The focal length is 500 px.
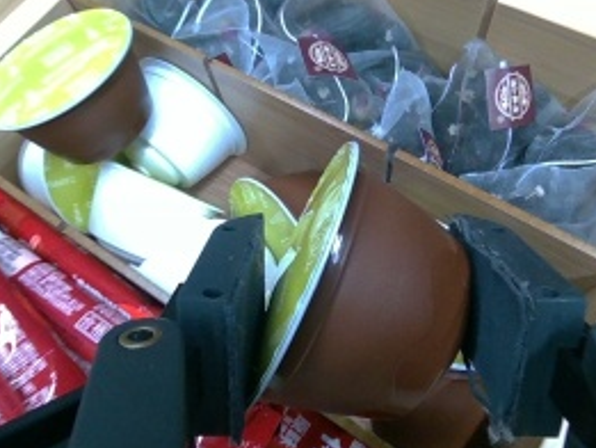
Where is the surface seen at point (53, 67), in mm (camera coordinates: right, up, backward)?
(-74, 47, -153)

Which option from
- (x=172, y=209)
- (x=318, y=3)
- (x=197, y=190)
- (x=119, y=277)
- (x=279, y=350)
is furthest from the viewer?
(x=197, y=190)

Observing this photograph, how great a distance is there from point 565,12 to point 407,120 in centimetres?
6.0

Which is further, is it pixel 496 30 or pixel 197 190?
pixel 197 190

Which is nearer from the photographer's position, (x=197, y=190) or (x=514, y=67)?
(x=514, y=67)

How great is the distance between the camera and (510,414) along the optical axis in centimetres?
7.7

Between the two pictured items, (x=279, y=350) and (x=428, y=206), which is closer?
(x=279, y=350)

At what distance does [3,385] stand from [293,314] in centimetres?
8.9

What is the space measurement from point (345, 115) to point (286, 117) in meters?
0.021

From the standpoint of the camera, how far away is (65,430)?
2.65 inches

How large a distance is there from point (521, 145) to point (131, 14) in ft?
0.521

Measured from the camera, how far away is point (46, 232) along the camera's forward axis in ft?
0.525

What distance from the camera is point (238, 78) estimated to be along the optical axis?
165 mm

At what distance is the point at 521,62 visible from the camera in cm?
17.5

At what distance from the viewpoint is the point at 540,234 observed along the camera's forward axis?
13.2 cm

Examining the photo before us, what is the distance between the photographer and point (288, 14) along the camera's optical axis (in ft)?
0.634

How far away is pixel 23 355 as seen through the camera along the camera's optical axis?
0.128m

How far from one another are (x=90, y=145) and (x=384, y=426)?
123mm

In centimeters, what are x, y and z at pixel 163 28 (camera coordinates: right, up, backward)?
(-5.3, 7.7, -19.9)

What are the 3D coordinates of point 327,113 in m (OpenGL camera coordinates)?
(0.009, 0.034, -0.154)

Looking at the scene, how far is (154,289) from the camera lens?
0.446 feet

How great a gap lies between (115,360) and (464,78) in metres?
0.152

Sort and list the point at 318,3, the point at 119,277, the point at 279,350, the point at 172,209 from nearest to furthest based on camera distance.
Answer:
1. the point at 279,350
2. the point at 119,277
3. the point at 172,209
4. the point at 318,3
